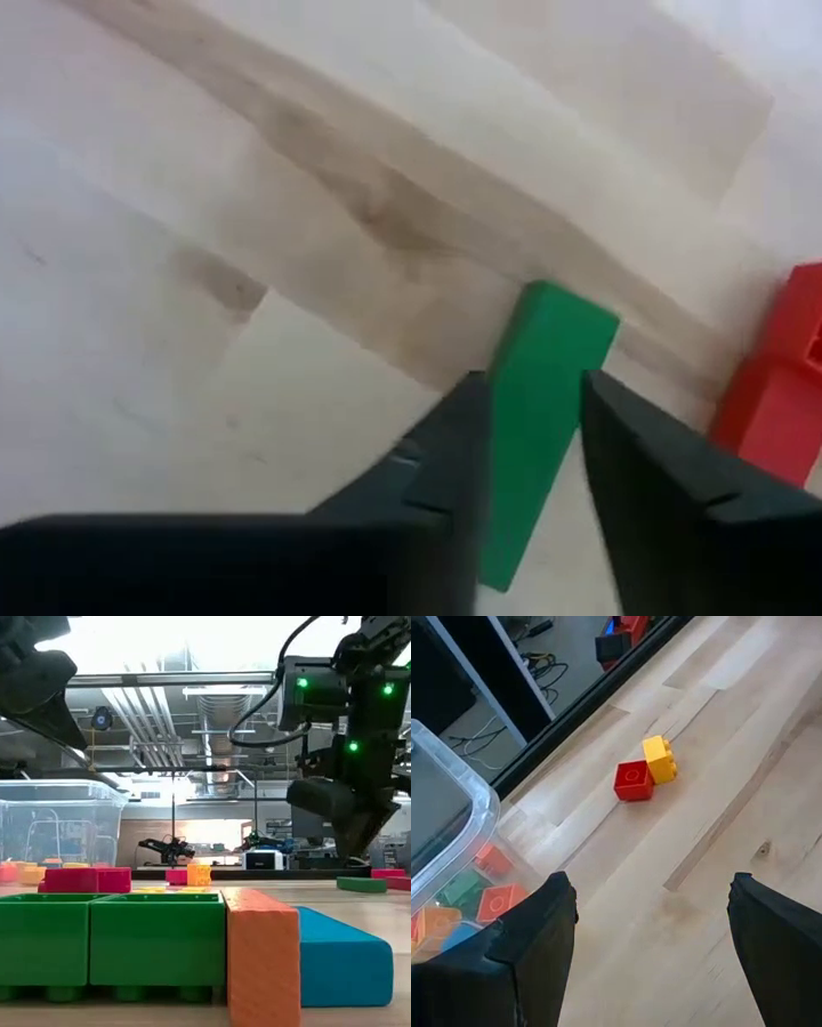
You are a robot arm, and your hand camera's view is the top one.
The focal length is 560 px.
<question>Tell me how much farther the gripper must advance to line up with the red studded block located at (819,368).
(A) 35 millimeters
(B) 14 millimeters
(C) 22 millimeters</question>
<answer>(A) 35 millimeters</answer>
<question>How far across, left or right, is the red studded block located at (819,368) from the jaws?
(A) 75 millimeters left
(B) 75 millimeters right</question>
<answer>(B) 75 millimeters right</answer>
